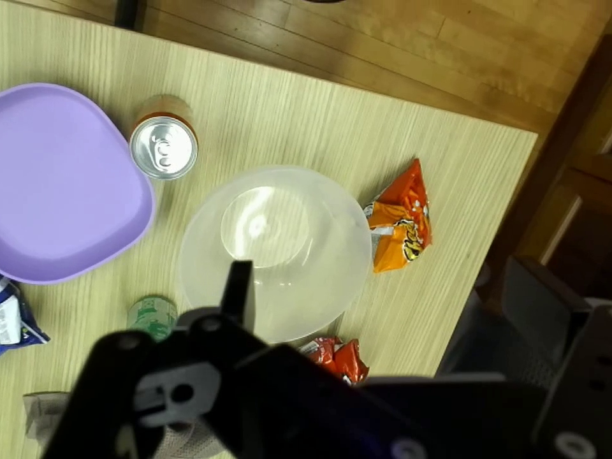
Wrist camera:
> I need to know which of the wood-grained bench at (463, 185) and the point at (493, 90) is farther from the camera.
The farther one is the point at (493, 90).
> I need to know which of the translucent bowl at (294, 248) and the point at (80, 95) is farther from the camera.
The farther one is the translucent bowl at (294, 248).
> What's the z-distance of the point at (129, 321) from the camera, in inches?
20.2in or so.
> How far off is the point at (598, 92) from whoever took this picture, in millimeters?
I'd estimate 1336mm.
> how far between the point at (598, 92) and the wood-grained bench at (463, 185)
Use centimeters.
About 102.5cm, straight-line.
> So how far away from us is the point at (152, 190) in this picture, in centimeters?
I'd estimate 46.7cm.
